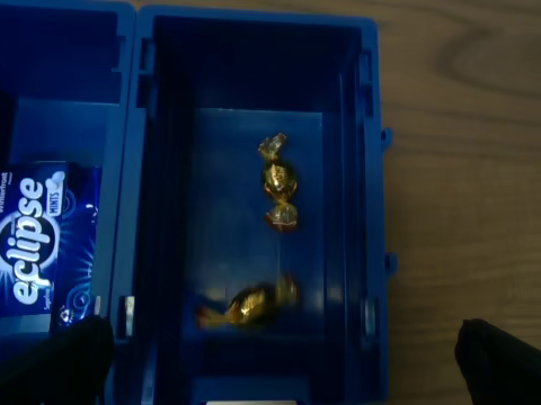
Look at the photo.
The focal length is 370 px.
Q1. How much distance separates the camera from the spot at pixel 191,38? I need it in inches.
A1. Approximately 6.6 inches

Q2. Which has the lower depth value, the spot at pixel 409,340 or the spot at pixel 105,57?
A2. The spot at pixel 105,57

Q3. what is distance of the blue pack located at 34,253 to the camera
I need it in inches.
A3. Approximately 7.4 inches

Q4. For this image, determine the depth of the spot at pixel 236,165. I need it in inches.
A4. Approximately 8.7 inches

Q5. Please compute the straight-line distance between the spot at pixel 512,131 and the blue pack located at 34,253. I need it in inches.
A5. Approximately 11.6 inches

Q6. From this vantage point, how far off is the spot at pixel 512,131? I need it in inches.
A6. Approximately 9.5 inches

Q7. From the camera, how far is the spot at pixel 514,129? I need it in inches.
A7. Approximately 9.5 inches

